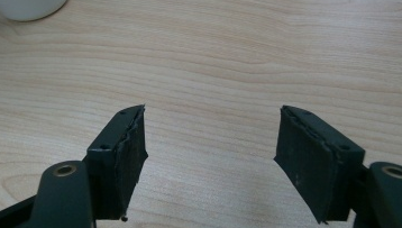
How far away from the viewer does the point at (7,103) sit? ~172 millimeters
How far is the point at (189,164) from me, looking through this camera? ~143 millimeters
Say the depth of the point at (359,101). ~161 millimeters
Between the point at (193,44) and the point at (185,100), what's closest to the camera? the point at (185,100)
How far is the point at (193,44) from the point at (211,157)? ~98 millimeters
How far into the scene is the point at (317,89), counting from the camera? ~167 millimeters
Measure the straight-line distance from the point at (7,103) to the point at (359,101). ~244 millimeters
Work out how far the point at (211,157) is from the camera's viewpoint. ~144 millimeters
